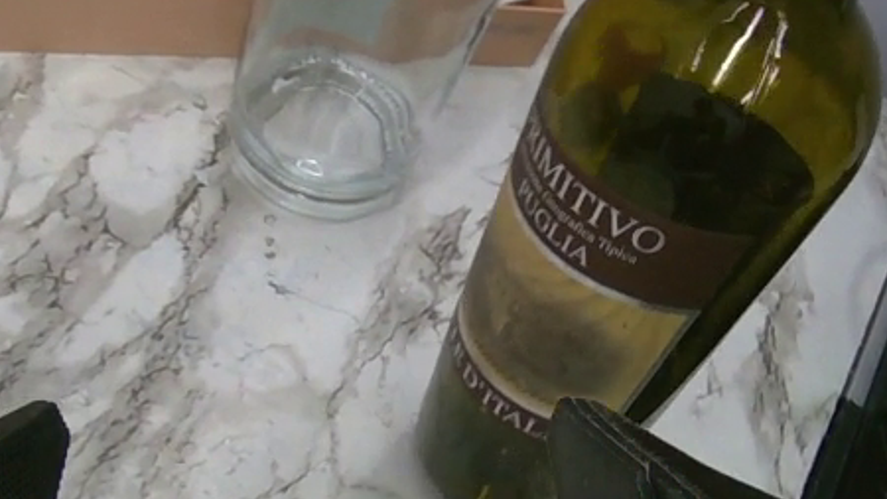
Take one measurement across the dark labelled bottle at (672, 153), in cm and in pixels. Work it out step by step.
Real size ≈ 7.3 cm
Endpoints: (553, 57), (794, 252)
Apparent size = sqrt((794 - 553)^2 + (252 - 57)^2) = 310 px
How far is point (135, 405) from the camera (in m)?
0.34
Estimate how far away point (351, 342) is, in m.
0.38
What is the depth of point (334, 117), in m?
0.35
